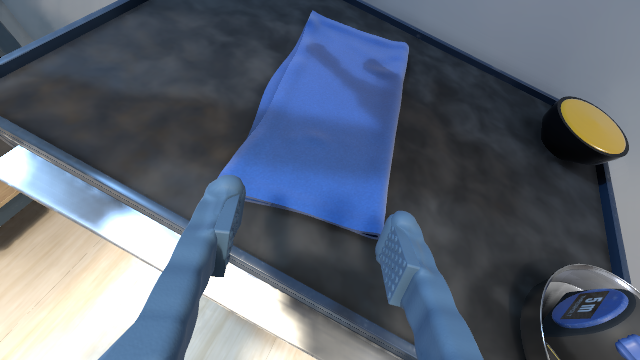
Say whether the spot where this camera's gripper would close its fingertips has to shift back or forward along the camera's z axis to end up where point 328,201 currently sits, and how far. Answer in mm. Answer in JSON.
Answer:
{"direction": "forward", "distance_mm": 123}

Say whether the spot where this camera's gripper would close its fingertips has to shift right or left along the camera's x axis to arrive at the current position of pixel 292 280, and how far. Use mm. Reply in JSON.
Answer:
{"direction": "left", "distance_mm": 20}

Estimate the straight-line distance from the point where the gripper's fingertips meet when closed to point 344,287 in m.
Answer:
0.12

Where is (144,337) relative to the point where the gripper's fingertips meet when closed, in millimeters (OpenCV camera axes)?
(-34, 13, -78)

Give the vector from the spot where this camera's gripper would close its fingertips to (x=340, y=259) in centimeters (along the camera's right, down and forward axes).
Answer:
(2.2, 5.3, 10.9)

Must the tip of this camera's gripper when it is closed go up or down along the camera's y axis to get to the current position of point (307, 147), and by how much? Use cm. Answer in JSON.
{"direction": "up", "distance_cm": 5.5}

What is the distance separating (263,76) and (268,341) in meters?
1.02

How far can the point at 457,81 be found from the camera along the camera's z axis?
417 mm

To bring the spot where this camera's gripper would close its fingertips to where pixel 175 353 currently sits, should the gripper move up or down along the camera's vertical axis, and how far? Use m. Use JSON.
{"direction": "down", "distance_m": 0.017}

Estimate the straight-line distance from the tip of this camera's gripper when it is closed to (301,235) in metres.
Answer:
0.12

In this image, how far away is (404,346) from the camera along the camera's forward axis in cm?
21.1

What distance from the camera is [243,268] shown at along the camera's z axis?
0.24 m

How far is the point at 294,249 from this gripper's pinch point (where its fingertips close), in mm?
114

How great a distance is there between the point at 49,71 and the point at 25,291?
112.0cm

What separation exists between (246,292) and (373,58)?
34.4 cm

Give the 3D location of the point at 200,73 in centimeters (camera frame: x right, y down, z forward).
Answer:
(-14.1, -12.5, 31.2)

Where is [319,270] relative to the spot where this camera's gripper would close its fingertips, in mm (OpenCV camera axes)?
(2, 60, 100)

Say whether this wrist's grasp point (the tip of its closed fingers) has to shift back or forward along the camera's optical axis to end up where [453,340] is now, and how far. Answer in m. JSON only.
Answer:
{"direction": "back", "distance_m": 0.059}

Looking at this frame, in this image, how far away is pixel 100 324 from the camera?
3.046ft

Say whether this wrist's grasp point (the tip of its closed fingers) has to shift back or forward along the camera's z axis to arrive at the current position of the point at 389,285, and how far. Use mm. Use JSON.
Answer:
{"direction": "back", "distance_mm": 22}
